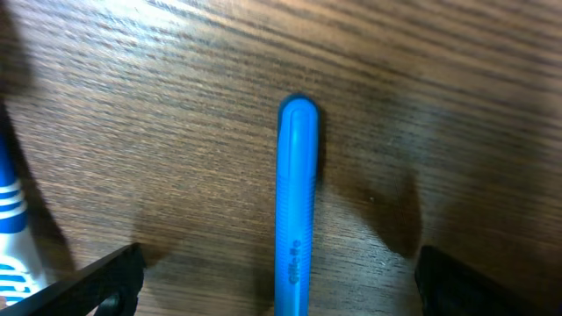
Q: Work out how the tool tip must move in its own frame to touch the blue toothbrush at [297, 128]. Report lengths in inches. A rough figure will do. Use signs: + is left and down and forward.
A: (0, -2, 0)
Q: What lateral correction lines the TCP up with the blue-and-white toothbrush at [22, 273]? Report lengths in inches. A rough figure will do. Positive means left.
A: 3
